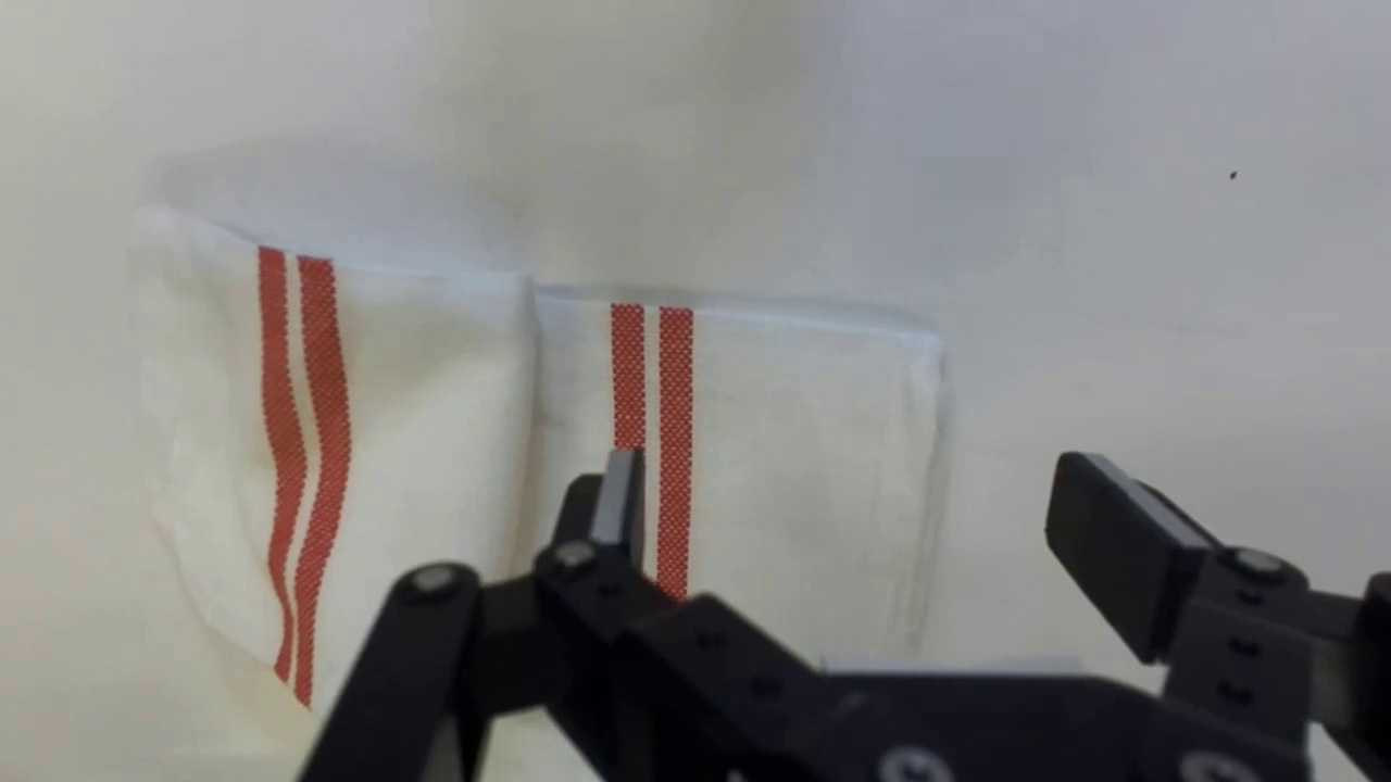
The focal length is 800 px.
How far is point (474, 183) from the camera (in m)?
0.241
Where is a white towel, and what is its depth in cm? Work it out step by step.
Location: (335, 376)
Endpoints: (292, 688), (337, 264)
Size in the image = √((337 - 292)² + (688 - 264)²) = 426 px
True size ≈ 13.4 cm
Depth = focal length · true size / size in the image = 800 · 13.4 / 426 = 25.2 cm
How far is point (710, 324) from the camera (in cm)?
23.4
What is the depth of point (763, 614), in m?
0.253
